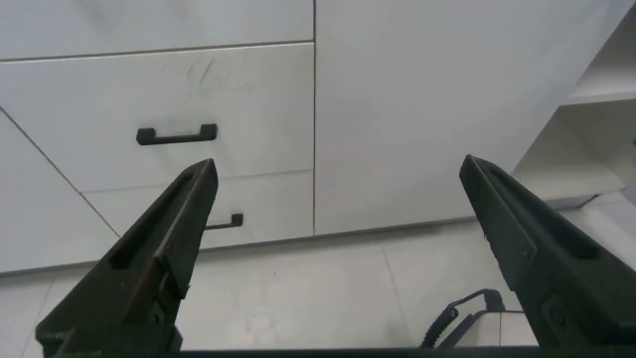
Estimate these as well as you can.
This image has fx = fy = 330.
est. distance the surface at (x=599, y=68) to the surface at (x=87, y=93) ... 32.7 in
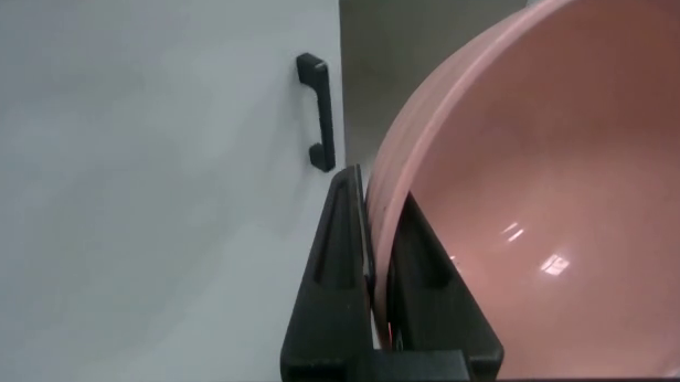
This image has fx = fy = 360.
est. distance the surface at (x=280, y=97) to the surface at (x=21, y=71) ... 6.0 in
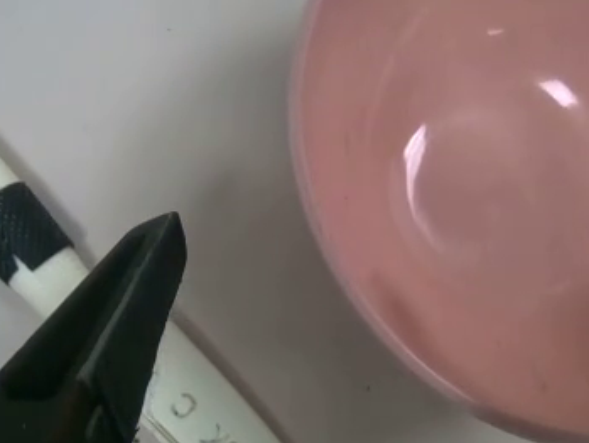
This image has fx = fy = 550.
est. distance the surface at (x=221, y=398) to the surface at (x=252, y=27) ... 5.4 in
